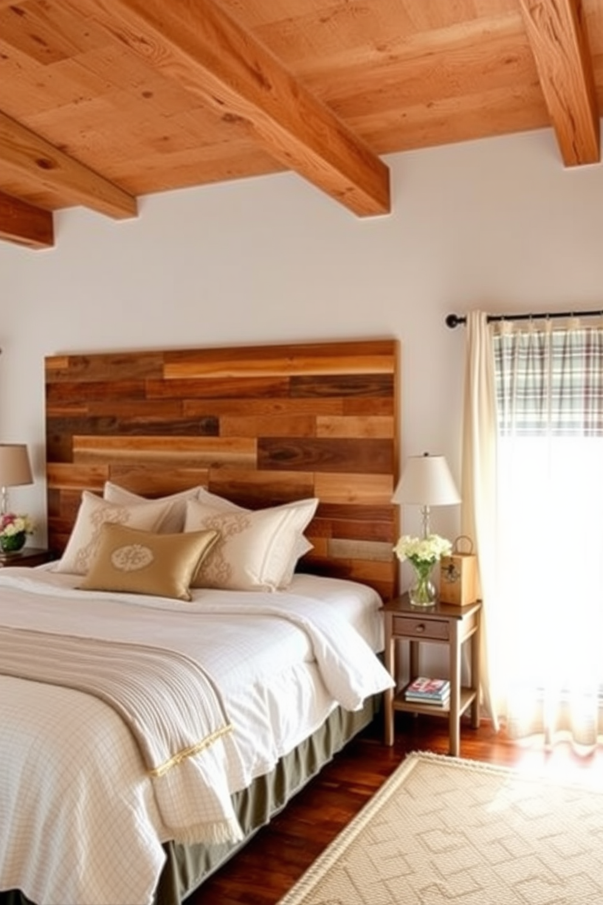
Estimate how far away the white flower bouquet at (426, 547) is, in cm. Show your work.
Edge pixels: (393, 550), (452, 547)
Actual size ≈ 26.0 cm
Size in pixels = √((452 - 393)² + (550 - 547)²) = 59 px
Focal length ≈ 790 px
Distance from the camera = focal length × actual size / size in pixels = 790 × 26.0 / 59 = 348.1 cm
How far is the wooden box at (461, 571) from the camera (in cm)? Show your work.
Edge pixels: (461, 535), (460, 607)
Actual size ≈ 31.9 cm
Size in pixels = √((461 - 460)² + (607 - 535)²) = 72 px
Distance from the camera = focal length × actual size / size in pixels = 790 × 31.9 / 72 = 350.0 cm
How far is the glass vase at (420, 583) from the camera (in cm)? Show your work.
Edge pixels: (422, 564), (422, 607)
Actual size ≈ 19.5 cm
Size in pixels = 607 - 564 = 43 px
Distance from the camera = focal length × actual size / size in pixels = 790 × 19.5 / 43 = 358.3 cm
